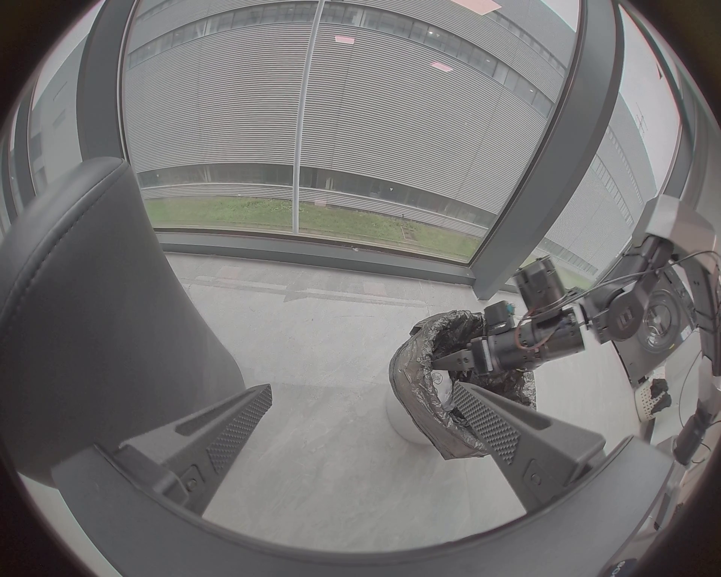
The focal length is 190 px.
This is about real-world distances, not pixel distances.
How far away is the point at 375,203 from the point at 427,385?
0.544 metres

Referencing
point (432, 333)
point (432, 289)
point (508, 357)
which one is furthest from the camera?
point (432, 289)

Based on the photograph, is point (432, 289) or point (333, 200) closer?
point (333, 200)

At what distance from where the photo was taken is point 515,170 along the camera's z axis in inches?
19.33

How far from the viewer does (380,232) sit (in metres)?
0.674

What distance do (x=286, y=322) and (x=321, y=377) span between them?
17.1 cm

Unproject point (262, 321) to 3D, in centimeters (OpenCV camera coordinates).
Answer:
(-25.9, 8.3, 47.7)

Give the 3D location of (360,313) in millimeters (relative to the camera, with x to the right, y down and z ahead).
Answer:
(-2, 67, 568)

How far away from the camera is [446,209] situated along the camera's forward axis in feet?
2.007

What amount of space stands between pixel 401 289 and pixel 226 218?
2.180 feet

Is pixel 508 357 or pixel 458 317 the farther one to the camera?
pixel 458 317

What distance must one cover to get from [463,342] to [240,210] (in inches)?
29.00

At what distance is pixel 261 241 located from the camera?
0.615 metres

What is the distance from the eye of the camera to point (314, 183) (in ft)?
1.739

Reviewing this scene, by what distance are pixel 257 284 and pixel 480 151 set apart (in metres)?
0.793

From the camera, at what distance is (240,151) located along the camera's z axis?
1.399 ft

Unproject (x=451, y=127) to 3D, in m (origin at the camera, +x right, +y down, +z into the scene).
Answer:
(0.251, -0.451, 0.414)

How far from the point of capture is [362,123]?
1.354 feet

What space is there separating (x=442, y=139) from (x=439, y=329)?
52.2 centimetres

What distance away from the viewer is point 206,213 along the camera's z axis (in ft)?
1.790

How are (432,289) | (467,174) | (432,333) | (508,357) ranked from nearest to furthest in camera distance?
1. (508,357)
2. (432,333)
3. (467,174)
4. (432,289)

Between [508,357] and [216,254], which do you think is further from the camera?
[216,254]

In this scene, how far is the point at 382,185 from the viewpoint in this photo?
1.800 feet
